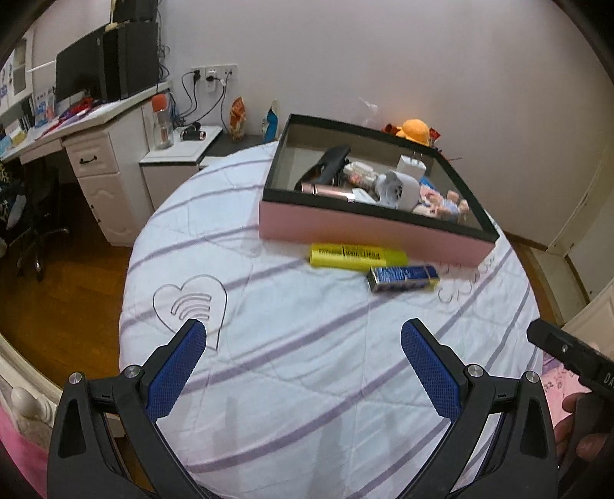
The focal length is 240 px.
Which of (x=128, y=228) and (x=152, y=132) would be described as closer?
(x=152, y=132)

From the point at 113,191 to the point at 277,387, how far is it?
1058mm

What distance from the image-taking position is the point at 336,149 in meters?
0.343

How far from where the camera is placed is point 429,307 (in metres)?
0.207

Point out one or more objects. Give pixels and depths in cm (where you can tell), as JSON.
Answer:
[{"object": "monitor", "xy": [85, 77]}, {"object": "yellow highlighter", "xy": [357, 256], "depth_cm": 22.2}, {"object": "doll", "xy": [441, 204], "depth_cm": 24.8}, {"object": "blue-and-gold bar", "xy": [403, 277], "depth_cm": 21.3}, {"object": "rose-gold tube", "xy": [326, 189]}, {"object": "white charger", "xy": [411, 166], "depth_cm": 30.0}]

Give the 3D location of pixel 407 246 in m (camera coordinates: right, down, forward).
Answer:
(0.112, -0.007, 0.232)

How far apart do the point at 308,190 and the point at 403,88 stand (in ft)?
3.741

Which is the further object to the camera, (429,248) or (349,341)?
(429,248)

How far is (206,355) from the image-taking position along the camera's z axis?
15.1 centimetres

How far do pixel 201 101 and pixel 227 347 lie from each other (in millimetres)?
1257

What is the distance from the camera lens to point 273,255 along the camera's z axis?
8.73 inches

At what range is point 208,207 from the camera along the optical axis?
0.825ft

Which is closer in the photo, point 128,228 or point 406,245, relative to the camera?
point 406,245

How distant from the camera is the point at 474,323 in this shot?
0.646ft

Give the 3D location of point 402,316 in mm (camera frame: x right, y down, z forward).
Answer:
(93, 58, 197)

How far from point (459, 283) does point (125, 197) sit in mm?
1129

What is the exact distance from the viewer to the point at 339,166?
0.984 ft

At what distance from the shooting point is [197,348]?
0.098 m
